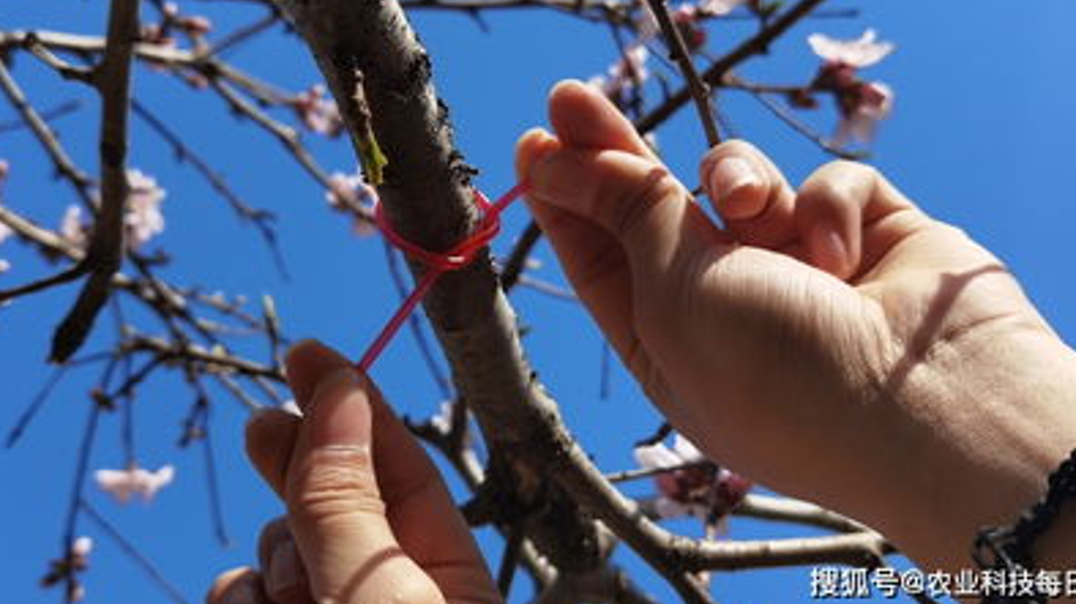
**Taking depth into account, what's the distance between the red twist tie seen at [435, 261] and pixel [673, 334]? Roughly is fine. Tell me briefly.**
It's about 6 cm.

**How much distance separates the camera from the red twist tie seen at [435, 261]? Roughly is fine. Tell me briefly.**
Approximately 26 cm.

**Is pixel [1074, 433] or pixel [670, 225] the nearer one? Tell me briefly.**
I'd say pixel [1074, 433].

